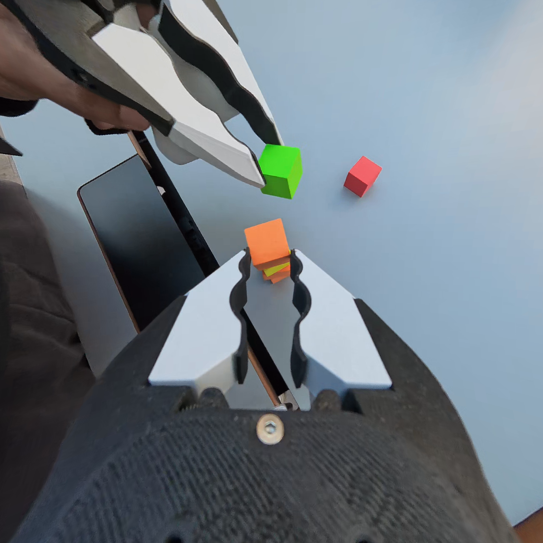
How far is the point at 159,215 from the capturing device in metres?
0.282

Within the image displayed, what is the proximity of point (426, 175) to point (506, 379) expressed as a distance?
22.0 cm

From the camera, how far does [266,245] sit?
14.7cm

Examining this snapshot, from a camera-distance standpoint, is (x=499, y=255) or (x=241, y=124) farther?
(x=241, y=124)

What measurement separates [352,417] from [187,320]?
6.0 cm

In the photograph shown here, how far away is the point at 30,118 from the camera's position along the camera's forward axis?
0.333 m

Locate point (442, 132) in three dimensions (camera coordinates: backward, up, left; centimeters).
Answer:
(-26.8, 16.4, -20.1)

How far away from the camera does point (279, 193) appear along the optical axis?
0.169 meters

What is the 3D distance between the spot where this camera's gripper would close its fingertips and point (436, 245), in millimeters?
199

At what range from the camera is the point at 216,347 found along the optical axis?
0.238 feet

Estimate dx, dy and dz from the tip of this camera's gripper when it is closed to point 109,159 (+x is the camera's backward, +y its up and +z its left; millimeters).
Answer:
(-154, 136, 218)

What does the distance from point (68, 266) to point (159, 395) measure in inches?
12.37

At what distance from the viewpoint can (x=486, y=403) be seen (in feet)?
0.687

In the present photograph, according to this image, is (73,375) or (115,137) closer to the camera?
(73,375)

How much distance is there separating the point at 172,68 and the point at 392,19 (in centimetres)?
37.3

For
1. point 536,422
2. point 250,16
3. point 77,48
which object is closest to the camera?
point 77,48

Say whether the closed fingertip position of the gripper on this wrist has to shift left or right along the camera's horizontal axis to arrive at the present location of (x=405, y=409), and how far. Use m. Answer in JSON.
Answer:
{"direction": "right", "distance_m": 0.034}

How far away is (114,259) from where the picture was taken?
0.906 feet

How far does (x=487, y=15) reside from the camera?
293 millimetres

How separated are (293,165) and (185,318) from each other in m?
0.123

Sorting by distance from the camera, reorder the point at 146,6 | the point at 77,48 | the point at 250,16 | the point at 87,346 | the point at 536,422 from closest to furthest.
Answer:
the point at 77,48 < the point at 146,6 < the point at 536,422 < the point at 87,346 < the point at 250,16

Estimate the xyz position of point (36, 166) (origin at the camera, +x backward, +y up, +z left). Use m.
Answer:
(-0.316, 0.145, 0.325)

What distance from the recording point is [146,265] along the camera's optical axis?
0.271m

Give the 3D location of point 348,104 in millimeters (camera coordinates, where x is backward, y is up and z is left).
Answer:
(-288, 211, -98)

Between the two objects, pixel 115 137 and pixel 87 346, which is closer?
pixel 87 346

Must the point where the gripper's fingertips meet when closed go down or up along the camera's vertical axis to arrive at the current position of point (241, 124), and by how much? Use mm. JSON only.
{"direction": "up", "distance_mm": 178}

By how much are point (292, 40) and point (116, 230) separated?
0.351 m
